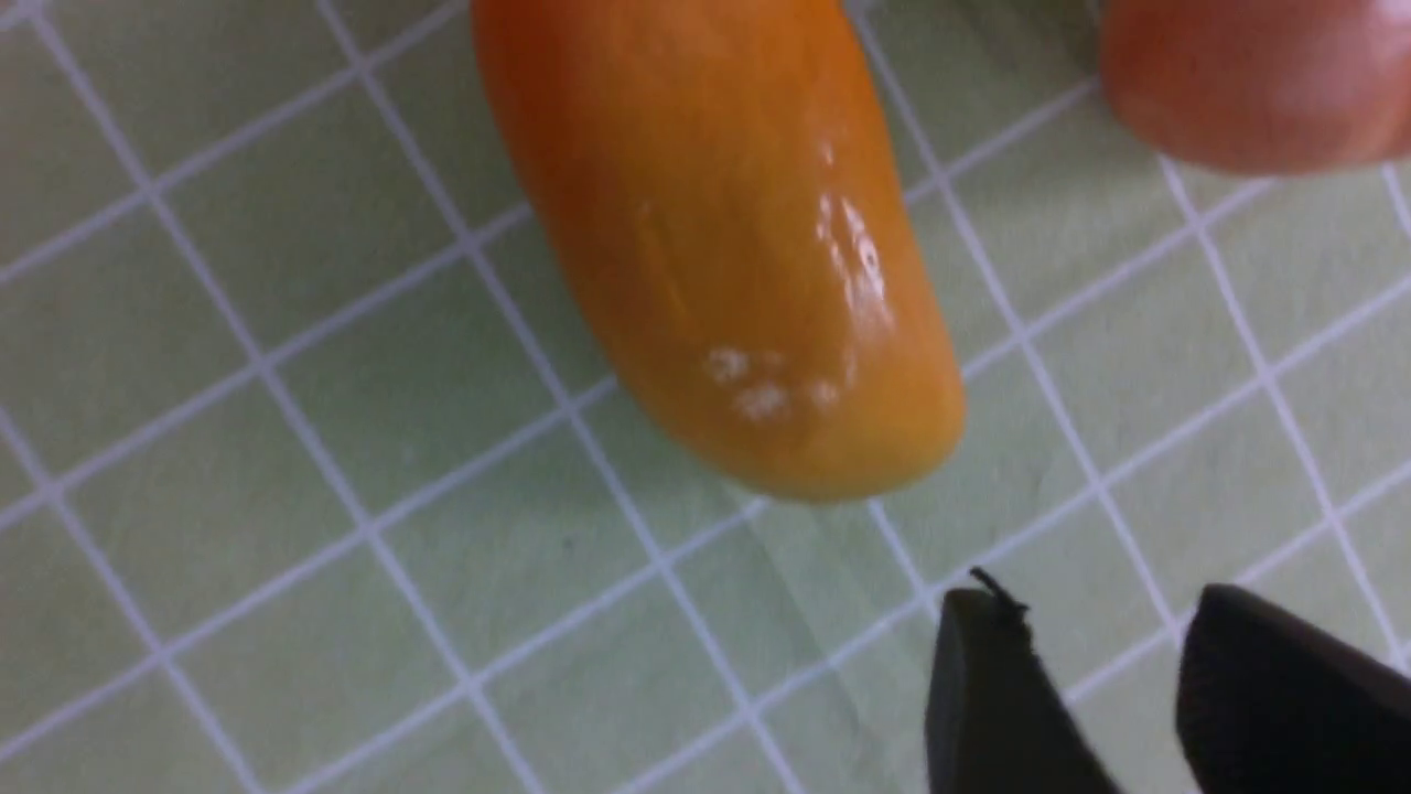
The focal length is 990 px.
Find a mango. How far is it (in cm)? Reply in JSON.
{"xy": [717, 242], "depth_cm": 16.5}
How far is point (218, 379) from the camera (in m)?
0.204
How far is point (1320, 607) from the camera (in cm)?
25.5
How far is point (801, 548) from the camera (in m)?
0.230
